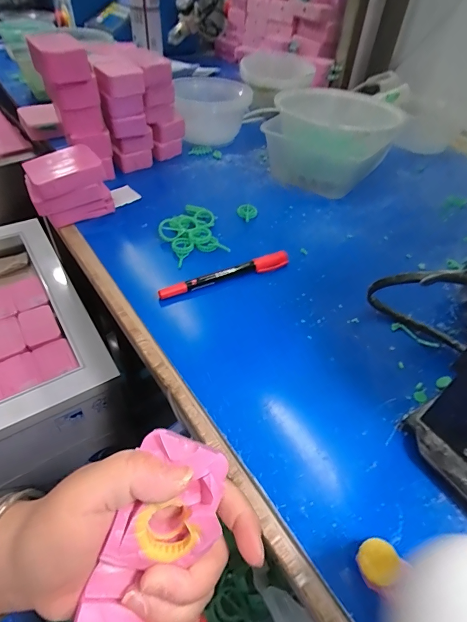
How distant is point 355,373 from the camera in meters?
0.295

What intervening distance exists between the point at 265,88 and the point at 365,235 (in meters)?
0.400

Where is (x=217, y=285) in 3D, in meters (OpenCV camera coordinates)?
(-0.016, -0.024, 0.354)

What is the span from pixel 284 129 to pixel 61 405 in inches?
17.44

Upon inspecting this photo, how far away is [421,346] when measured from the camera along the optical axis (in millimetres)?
316

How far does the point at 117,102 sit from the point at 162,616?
0.485m

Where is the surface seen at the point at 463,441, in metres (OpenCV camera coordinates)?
(0.141, 0.080, 0.225)

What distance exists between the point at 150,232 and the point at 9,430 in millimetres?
272

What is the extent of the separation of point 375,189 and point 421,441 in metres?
0.387

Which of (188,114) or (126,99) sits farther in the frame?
(188,114)

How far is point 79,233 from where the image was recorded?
1.328ft

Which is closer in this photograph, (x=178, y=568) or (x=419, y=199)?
(x=178, y=568)

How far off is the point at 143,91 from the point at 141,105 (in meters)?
0.016

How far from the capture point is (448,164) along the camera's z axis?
22.40 inches

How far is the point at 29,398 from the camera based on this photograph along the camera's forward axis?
43.2 centimetres

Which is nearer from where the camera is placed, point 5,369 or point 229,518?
point 229,518

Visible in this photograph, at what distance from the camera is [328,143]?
439mm

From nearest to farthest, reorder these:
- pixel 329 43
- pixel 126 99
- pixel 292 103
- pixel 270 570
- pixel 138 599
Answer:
1. pixel 138 599
2. pixel 270 570
3. pixel 126 99
4. pixel 292 103
5. pixel 329 43

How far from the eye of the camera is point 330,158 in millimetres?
448

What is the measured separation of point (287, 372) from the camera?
0.296 metres

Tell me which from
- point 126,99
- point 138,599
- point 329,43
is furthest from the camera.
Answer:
point 329,43

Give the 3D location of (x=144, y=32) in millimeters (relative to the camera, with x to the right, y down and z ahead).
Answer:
(-198, -622, 820)

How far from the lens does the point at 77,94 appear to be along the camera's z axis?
410mm
